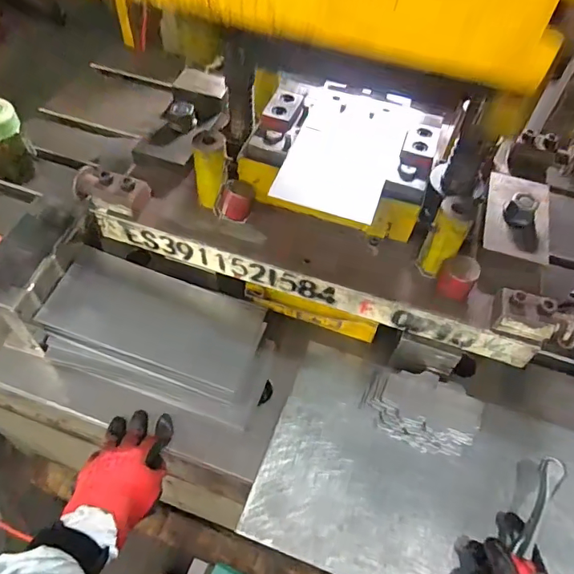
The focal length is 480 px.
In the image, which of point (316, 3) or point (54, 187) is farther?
point (54, 187)

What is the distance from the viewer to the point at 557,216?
0.909 m

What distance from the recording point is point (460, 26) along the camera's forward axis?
203 millimetres

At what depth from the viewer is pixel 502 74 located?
0.209 metres

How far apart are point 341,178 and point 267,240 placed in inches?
4.81

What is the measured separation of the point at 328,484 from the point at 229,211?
357mm

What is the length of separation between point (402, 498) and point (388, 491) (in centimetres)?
1.8

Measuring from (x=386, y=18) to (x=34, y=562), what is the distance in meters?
0.456

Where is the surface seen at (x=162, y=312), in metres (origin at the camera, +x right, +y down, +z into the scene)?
(-0.170, 0.034, 0.648)

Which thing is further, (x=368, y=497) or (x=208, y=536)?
(x=208, y=536)

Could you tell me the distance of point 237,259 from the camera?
0.602 metres

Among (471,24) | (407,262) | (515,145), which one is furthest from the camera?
(515,145)

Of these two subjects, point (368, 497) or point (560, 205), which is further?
point (560, 205)

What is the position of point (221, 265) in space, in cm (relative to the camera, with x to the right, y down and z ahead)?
(-8.5, -2.8, 62.0)

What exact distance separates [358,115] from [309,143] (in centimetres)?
8.8

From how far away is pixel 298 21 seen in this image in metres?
0.224

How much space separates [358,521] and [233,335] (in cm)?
27.4

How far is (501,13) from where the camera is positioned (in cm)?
19.4

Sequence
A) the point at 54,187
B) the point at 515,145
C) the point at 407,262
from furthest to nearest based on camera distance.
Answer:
the point at 54,187 → the point at 515,145 → the point at 407,262

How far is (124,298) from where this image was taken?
639 mm

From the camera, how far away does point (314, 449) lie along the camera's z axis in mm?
589

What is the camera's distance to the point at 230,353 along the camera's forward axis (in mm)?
635

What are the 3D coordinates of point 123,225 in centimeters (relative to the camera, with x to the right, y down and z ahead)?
(-21.7, -8.2, 63.3)
